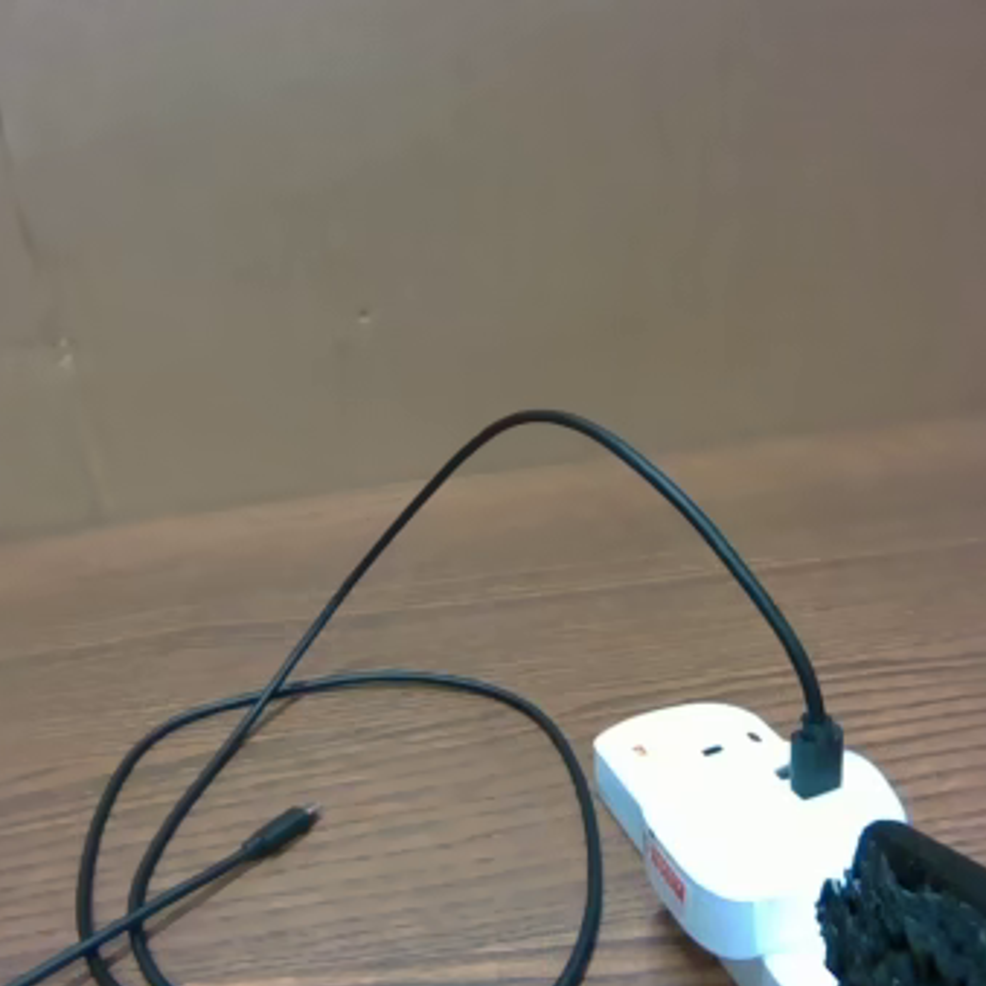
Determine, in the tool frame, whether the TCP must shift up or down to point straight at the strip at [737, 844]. down
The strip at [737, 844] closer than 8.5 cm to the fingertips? no
